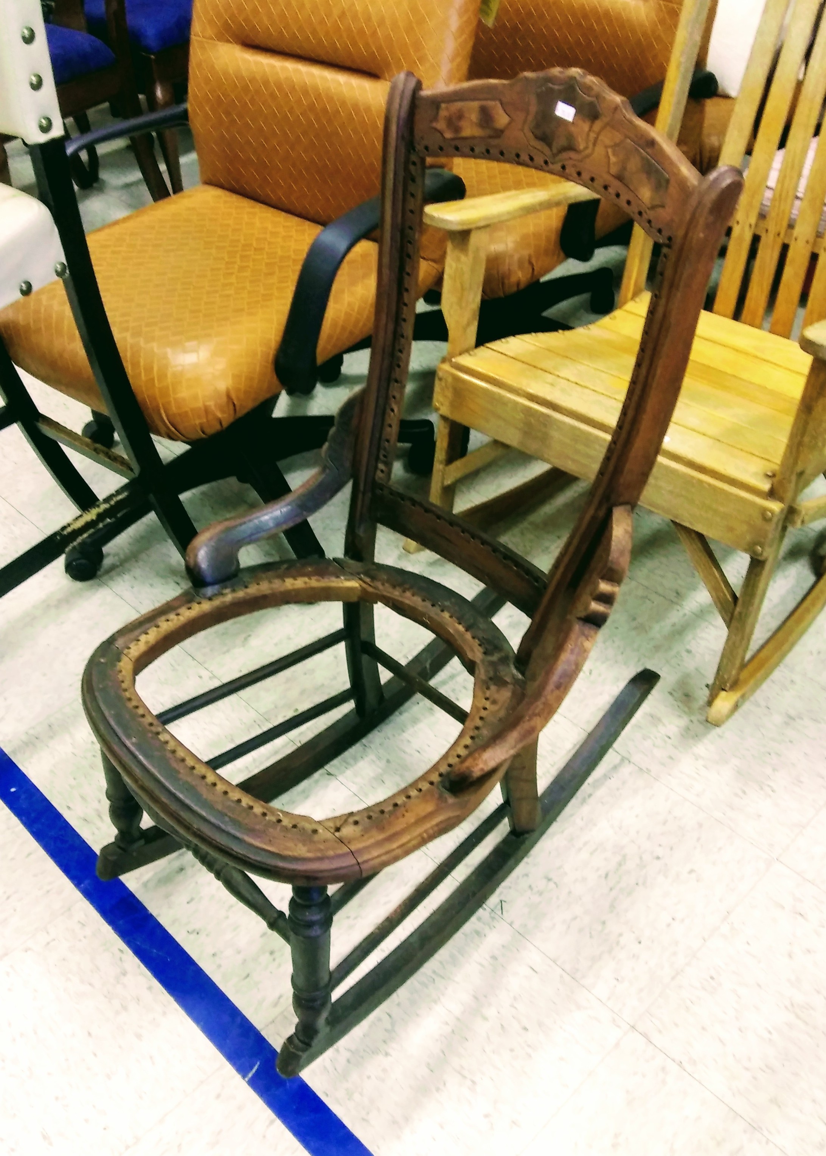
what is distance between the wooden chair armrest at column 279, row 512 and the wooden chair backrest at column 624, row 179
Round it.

0.5 metres.

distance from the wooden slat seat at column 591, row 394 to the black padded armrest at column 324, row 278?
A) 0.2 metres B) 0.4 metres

B)

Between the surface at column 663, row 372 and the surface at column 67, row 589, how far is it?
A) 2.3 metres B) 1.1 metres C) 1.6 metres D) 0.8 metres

B)

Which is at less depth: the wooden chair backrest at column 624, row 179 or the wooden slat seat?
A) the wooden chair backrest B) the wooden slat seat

A)

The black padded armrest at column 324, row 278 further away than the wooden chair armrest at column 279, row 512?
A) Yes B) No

A)

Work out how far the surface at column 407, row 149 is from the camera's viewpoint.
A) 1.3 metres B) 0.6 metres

A)

